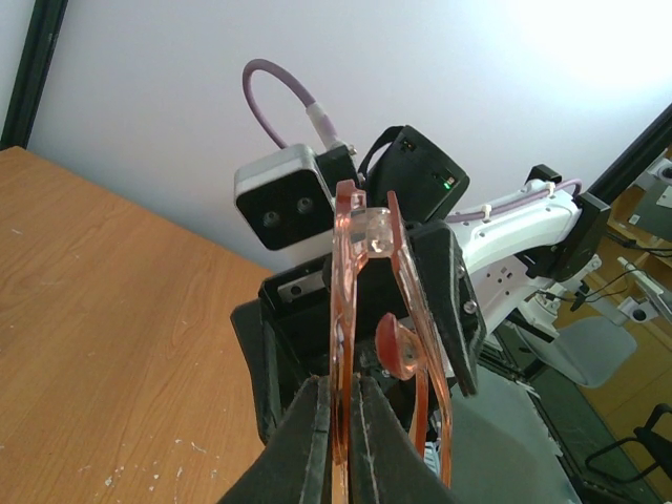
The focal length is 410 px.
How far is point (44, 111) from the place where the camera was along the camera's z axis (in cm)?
73.5

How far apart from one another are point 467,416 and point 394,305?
71.0cm

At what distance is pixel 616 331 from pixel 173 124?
1.735 meters

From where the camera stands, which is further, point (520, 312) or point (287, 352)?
point (520, 312)

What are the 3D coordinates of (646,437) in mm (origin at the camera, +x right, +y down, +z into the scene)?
(1808, 1060, 2345)

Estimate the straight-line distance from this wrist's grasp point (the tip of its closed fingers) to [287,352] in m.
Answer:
0.133

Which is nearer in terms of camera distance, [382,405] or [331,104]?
[382,405]

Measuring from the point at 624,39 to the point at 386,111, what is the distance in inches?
16.58

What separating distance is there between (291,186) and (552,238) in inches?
13.43

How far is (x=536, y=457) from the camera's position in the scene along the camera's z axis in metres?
0.836

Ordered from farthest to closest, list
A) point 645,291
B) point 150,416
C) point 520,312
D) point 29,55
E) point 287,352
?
point 520,312, point 645,291, point 29,55, point 150,416, point 287,352

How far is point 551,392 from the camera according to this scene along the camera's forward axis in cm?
291.5

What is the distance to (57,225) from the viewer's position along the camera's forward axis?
0.605 m

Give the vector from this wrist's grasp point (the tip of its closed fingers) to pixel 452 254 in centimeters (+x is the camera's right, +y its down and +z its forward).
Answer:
(5.3, -3.4, 9.3)

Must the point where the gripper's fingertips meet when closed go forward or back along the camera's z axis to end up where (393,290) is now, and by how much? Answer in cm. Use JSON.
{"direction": "forward", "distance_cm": 11.7}

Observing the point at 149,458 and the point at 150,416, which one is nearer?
the point at 149,458

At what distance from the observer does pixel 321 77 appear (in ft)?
2.367

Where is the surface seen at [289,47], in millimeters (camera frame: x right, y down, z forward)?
(-74, -351, 698)

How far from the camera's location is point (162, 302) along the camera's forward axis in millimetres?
601

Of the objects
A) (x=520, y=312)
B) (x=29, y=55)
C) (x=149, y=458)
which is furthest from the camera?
(x=520, y=312)

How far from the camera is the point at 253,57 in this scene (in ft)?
2.310

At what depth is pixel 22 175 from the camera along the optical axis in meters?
0.644

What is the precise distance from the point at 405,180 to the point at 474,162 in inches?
23.28

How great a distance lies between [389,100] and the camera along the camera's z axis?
0.743 metres

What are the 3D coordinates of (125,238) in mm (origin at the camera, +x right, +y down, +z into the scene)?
(-336, -24, 664)

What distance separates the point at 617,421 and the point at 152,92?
3600 mm

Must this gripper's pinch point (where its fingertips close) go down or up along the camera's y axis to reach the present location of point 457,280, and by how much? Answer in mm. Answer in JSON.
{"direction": "up", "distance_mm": 23}
